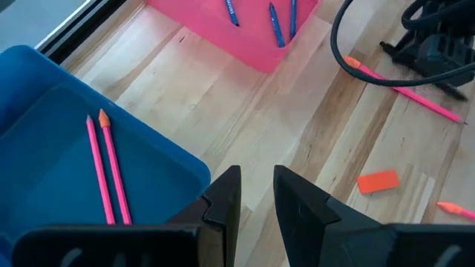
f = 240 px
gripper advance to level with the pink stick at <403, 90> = 24.1 cm
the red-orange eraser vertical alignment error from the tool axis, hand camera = Down by 10.1 cm
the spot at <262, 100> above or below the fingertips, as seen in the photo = Above
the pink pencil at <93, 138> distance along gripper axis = 17.5 cm
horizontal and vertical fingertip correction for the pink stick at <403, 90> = Right by 22.0 cm and up by 0.2 cm
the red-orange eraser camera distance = 30.0 cm
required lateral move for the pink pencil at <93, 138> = Left
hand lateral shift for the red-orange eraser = Right by 16.7 cm
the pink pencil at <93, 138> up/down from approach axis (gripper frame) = Down by 4.6 cm
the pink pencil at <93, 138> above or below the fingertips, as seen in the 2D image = Above
